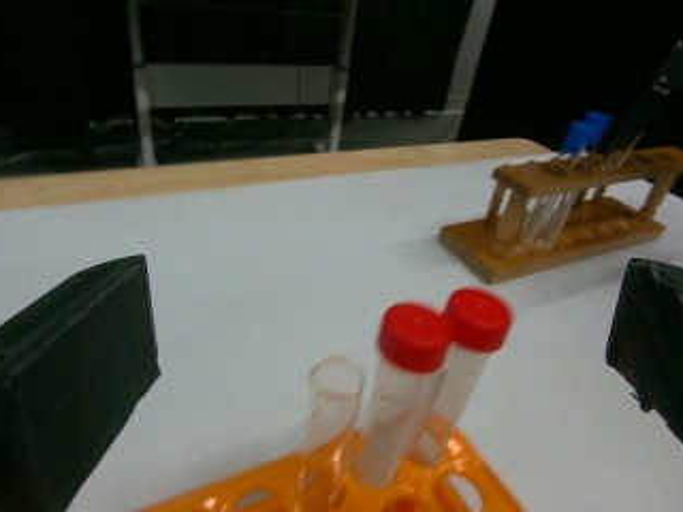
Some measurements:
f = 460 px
What depth does the camera see the open tube located at (334, 410) at?
a: 188 mm
b: 410 mm
c: 278 mm
d: 127 mm
=> d
How far does the camera sit from pixel (368, 306)?
a: 322 mm
b: 552 mm
c: 188 mm
=> a
What's the camera depth reading for pixel (229, 393)?
a: 141 mm
b: 246 mm
c: 80 mm
=> b
I'd like to know the distance between pixel (368, 252) and pixel (383, 263).
=> 17 mm
Work out how far pixel (154, 457) is from the camera's viewpoint.
a: 129 mm
b: 78 mm
c: 211 mm
d: 48 mm
=> c
Guess how far pixel (590, 135) is from the lens.
a: 2378 mm
b: 1224 mm
c: 324 mm
d: 630 mm
=> c
What's the camera's distance to pixel (118, 380)?
a: 74 mm
b: 43 mm
=> a
Any idea how far the open tube located at (334, 410) is from pixel (154, 457)?
a: 129 mm
b: 200 mm
c: 481 mm
d: 310 mm
=> a
